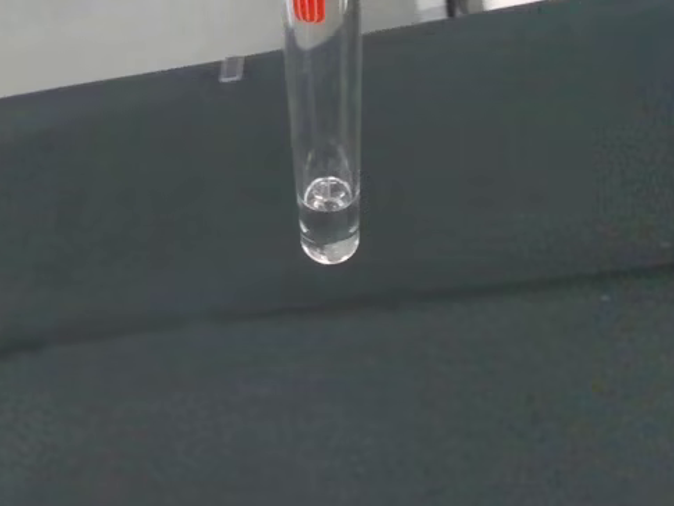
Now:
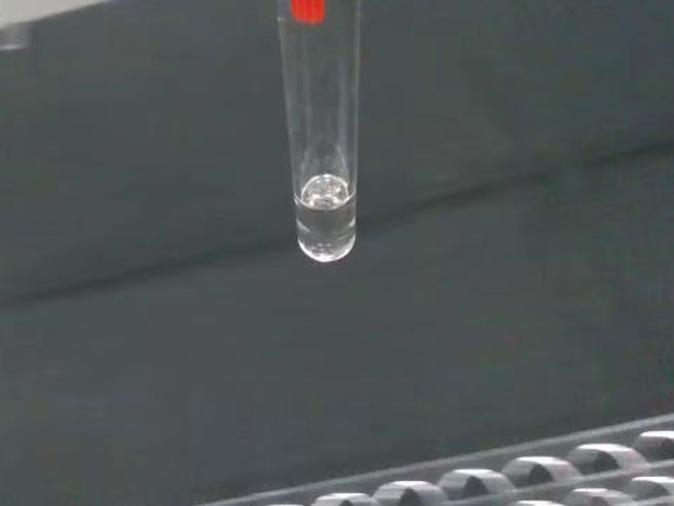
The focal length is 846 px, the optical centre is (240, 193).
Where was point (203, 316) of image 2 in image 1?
[419, 354]
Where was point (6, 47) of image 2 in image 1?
[227, 79]
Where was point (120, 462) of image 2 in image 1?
[336, 484]
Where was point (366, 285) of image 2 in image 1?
[592, 345]
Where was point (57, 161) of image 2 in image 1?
[274, 188]
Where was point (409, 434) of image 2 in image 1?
[639, 501]
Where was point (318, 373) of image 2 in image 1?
[541, 427]
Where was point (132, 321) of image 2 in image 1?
[347, 350]
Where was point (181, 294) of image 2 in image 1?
[396, 329]
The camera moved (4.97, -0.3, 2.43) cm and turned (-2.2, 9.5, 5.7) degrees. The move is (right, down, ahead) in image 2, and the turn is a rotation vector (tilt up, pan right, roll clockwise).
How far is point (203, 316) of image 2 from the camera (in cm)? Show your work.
Match in image 1: (419, 354)
Lens distortion: small
With the camera's turn undone = (419, 354) rotated by (2.2, -9.5, -5.7) degrees = (289, 306)
Parallax in x = 289 - 203 = 86 px
Pixels from centre = 289 - 240 = 49 px
Depth = (focal length * move right - pixels from centre * move ahead) / parallax = (846 * 4.97 - 49 * 2.43) / 86 = (4204.62 - 119.07) / 86 = 4085.55 / 86 = 47.5 cm
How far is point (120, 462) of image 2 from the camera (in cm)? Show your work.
Match in image 1: (336, 484)
Lens distortion: small
With the camera's turn undone = (336, 484) rotated by (2.2, -9.5, -5.7) degrees = (221, 442)
Parallax in x = 221 - 120 = 101 px
Pixels from centre = 221 - 240 = -19 px
Depth = (focal length * move right - pixels from centre * move ahead) / parallax = (846 * 4.97 - (-19) * 2.43) / 101 = (4204.62 - (-46.17)) / 101 = 4250.79 / 101 = 42.1 cm
